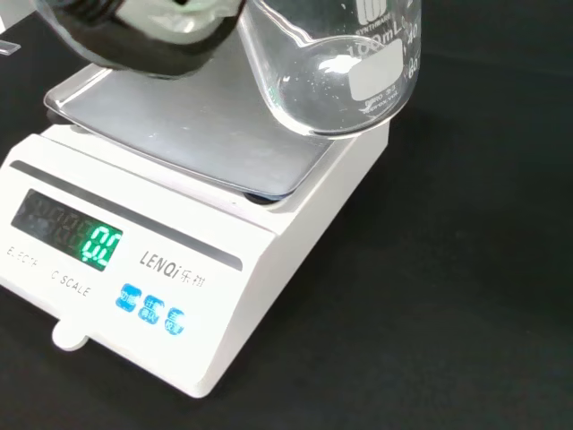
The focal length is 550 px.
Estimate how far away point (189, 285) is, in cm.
29.0
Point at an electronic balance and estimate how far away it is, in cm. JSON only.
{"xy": [164, 214], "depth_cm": 30.9}
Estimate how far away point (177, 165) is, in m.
0.305
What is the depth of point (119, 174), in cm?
33.1
